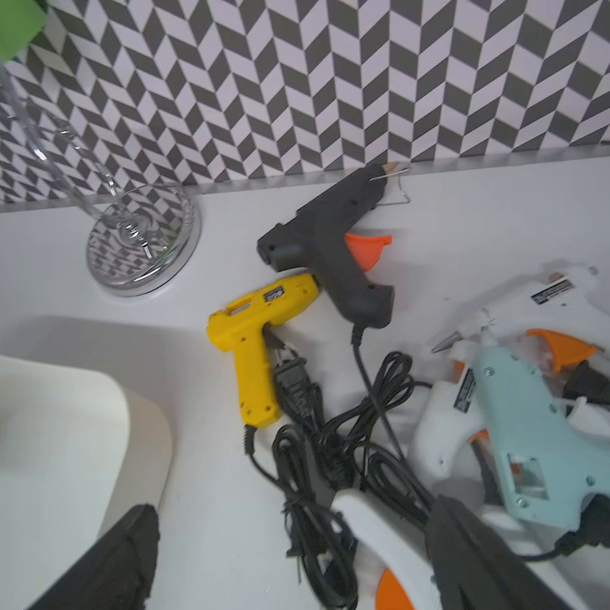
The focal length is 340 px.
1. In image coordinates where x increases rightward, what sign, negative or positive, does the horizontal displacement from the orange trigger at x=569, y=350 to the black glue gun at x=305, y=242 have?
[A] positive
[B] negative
B
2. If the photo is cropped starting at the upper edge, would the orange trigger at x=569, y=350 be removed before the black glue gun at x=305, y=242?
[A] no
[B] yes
A
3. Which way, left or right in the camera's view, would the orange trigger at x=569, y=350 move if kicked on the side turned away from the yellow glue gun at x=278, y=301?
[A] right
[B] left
B
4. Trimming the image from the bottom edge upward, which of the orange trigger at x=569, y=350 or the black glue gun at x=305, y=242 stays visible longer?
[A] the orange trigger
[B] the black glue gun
B
